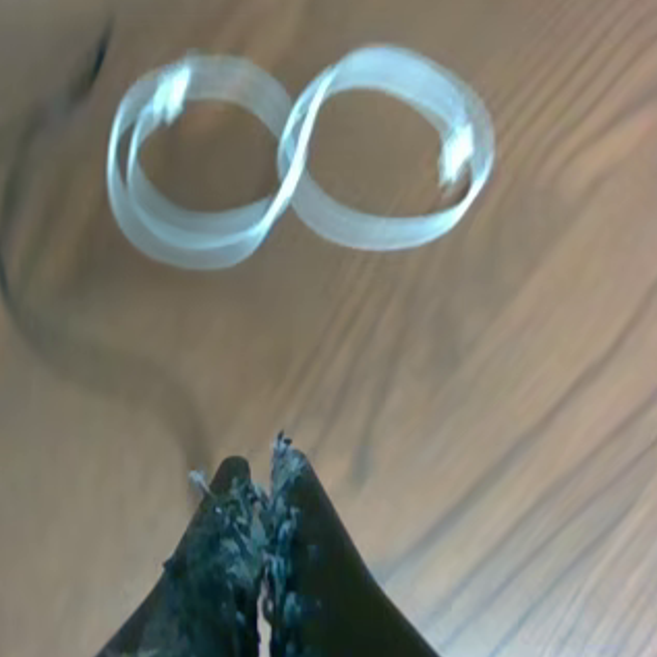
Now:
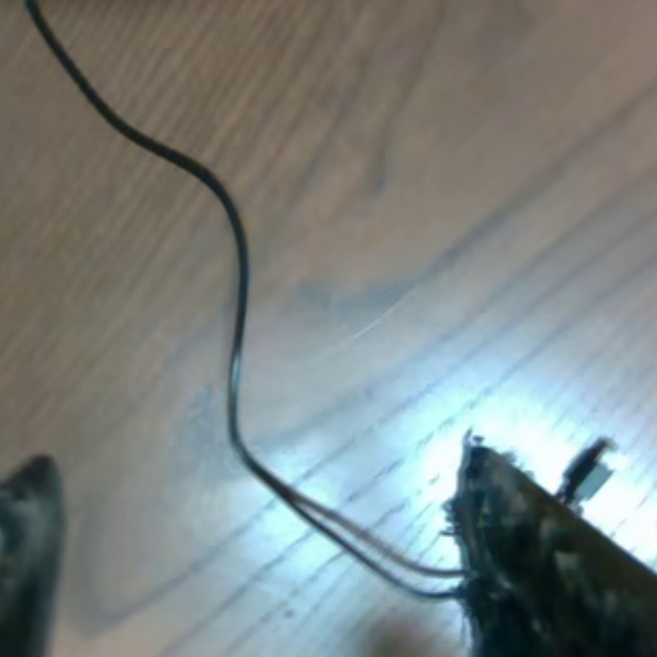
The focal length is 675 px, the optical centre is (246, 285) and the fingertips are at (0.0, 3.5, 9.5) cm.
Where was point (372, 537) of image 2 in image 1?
out of view
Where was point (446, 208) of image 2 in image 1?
[419, 497]
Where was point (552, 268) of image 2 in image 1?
[512, 551]
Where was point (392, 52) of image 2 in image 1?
[366, 374]
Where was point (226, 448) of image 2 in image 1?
out of view
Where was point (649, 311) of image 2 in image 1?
[603, 591]
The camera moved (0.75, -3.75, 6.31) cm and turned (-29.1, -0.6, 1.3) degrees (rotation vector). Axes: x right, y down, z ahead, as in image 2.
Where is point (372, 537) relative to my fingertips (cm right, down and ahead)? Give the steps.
In image 1: out of view, so can't triangulate
Depth ≈ 27.6 cm
Right of the camera = (x − centre x) × depth ÷ focal length = (372 − 246) × 27.6 ÷ 675 = 5.2 cm
Down from the camera = (y − centre y) × depth ÷ focal length = (537 − 285) × 27.6 ÷ 675 = 10.3 cm
From the fingertips = (right, down, depth) − fingertips = (5.2, 10.3, 27.6) − (0.0, 3.5, 9.5) = (5.2, 6.8, 18.1) cm
Between the fingers? no
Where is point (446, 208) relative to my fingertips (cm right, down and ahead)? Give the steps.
In image 1: (419, 497)
Lens distortion: small
With the camera's turn undone = (419, 497) rotated by (29.1, 0.6, -1.3) degrees = (423, 142)
Parallax in y = 142 − 208 = -66 px
Pixels from centre = 142 − 285 = -143 px
Depth = (focal length × move down − pixels from centre × move ahead) ÷ parallax = (675 × (-3.75) − (-143) × 6.31) ÷ (-66) = (-2531.25 − (-902.33)) ÷ (-66) = -1628.92 ÷ (-66) = 24.7 cm
Right of the camera = (x − centre x) × depth ÷ focal length = (446 − 246) × 24.7 ÷ 675 = 7.3 cm
Down from the camera = (y − centre y) × depth ÷ focal length = (208 − 285) × 24.7 ÷ 675 = -2.8 cm
From the fingertips = (right, down, depth) − fingertips = (7.3, -2.8, 24.7) − (0.0, 3.5, 9.5) = (7.3, -6.3, 15.2) cm
Between the fingers? no
